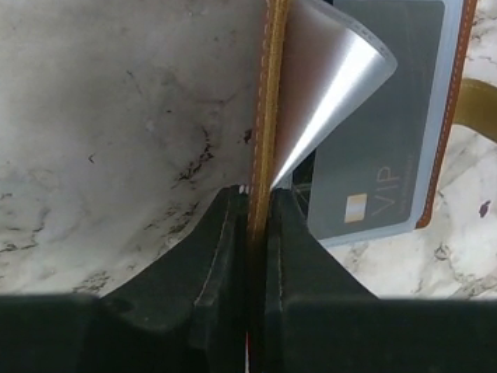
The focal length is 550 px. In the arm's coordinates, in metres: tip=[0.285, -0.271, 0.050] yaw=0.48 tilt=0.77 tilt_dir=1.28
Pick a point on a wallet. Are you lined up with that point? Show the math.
Wallet: at (364, 90)
Where the gripper would land if lowered vertically: (199, 158)
Offset right in the image ≈ 0.021 m
Offset up in the image ≈ 0.032 m
Image right, in the arm's axes = (cos(yaw), sin(yaw)) = (cos(0.48), sin(0.48)) = (0.887, 0.462)
Image up, in the arm's axes = (-sin(yaw), cos(yaw)) = (-0.462, 0.887)
Move = offset right · image right + offset up · image up = 0.021 · (0.887, 0.462) + 0.032 · (-0.462, 0.887) = (0.004, 0.038) m
Goal = tip + move = (0.285, -0.271) + (0.004, 0.038) = (0.289, -0.233) m
Distance to move = √(0.004² + 0.038²) = 0.038 m
Lined up (within 0.02 m)? 0.038 ≥ 0.02, so no
